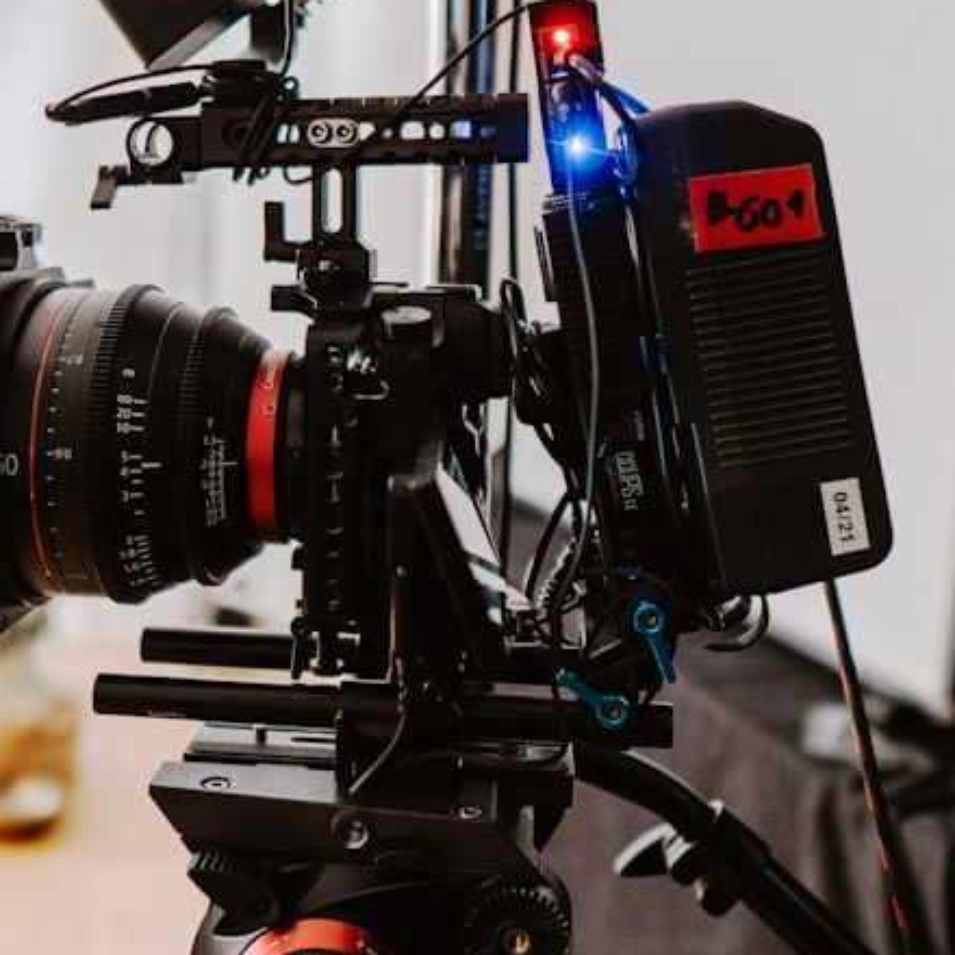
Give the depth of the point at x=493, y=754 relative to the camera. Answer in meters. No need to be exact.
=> Seen from the camera, the point at x=493, y=754 lies at a depth of 0.51 m.
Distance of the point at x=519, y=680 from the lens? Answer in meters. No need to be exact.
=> The distance between the lens and the point at x=519, y=680 is 0.51 m.
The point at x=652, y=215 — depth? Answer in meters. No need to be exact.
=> The distance from the camera to the point at x=652, y=215 comes out to 0.48 m.
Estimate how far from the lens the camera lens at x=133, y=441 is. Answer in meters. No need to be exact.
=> The distance between the lens and the camera lens at x=133, y=441 is 0.55 m.
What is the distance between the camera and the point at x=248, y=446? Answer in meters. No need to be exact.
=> The depth at the point at x=248, y=446 is 0.55 m.
